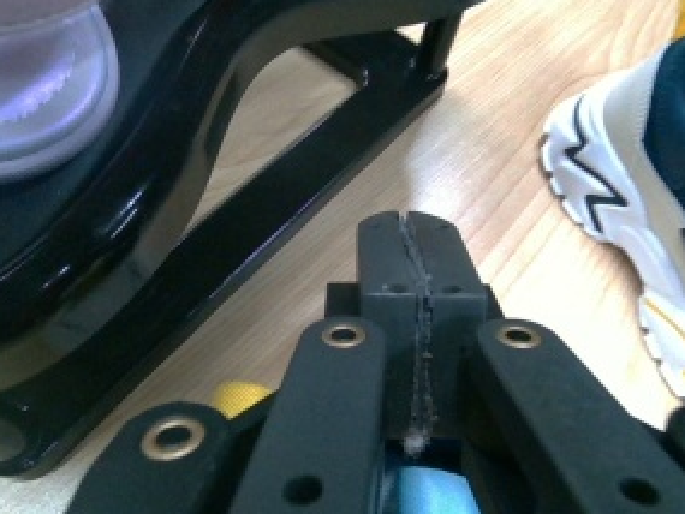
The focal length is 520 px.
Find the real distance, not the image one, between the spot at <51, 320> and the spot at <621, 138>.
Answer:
approx. 227 mm
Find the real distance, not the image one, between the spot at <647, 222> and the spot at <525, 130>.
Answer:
approx. 89 mm
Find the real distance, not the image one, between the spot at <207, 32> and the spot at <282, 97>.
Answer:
approx. 146 mm
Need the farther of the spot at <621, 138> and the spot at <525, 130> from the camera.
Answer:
the spot at <525, 130>
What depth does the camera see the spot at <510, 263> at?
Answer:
approx. 241 mm
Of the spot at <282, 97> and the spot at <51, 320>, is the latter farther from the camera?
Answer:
no
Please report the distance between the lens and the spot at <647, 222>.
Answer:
approx. 221 mm
